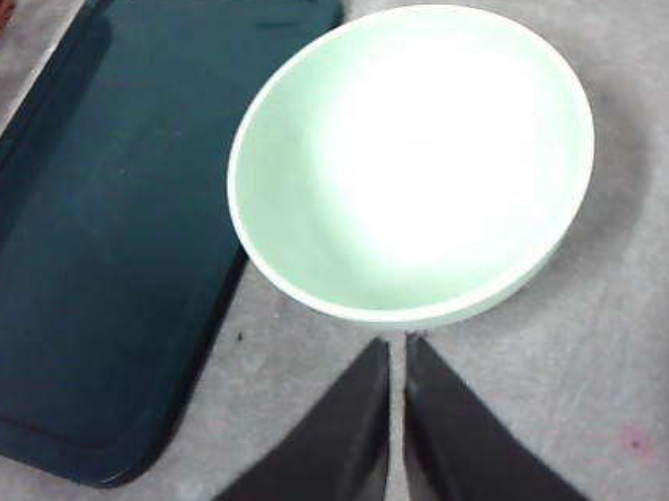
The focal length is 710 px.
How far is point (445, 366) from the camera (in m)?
0.111
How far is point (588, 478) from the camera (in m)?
0.243
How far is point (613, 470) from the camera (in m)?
0.242
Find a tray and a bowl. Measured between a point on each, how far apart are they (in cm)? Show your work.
Tray: pixel (47, 333), depth ≈ 31.6 cm
Bowl: pixel (410, 159), depth ≈ 32.9 cm
Offset across the image ≈ 17.9 cm
Depth offset = 32.9 - 31.6 = 1.3 cm
Total distance = sqrt(offset across the image^2 + depth offset^2) = sqrt(17.9^2 + 1.3^2) = 17.9 cm
